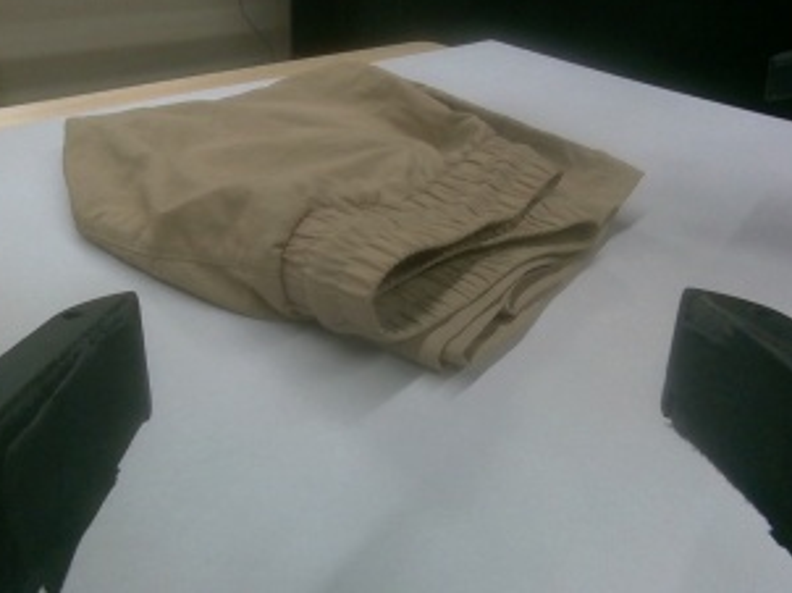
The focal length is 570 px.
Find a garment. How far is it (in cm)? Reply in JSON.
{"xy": [334, 200], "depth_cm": 23.8}
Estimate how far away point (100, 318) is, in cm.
8.1
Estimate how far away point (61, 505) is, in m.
0.069
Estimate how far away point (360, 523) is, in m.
0.165
